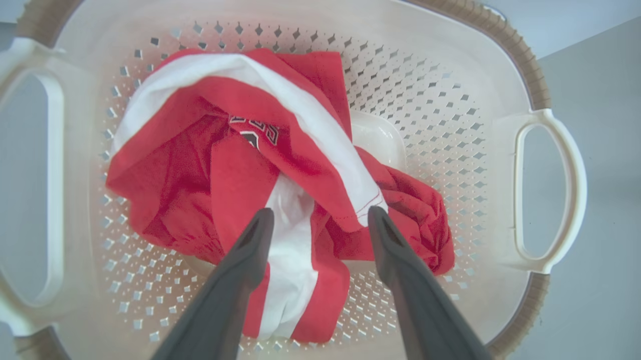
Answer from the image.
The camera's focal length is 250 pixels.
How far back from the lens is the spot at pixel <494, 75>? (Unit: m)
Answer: 0.163 m.
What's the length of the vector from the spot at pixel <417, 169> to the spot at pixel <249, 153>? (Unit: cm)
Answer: 15.6 cm.
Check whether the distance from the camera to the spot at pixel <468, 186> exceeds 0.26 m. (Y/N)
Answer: N.
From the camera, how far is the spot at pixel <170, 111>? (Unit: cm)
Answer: 14.5 cm.
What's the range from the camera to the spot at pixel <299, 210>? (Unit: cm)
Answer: 15.7 cm.
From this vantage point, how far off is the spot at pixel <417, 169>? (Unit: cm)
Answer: 23.0 cm.
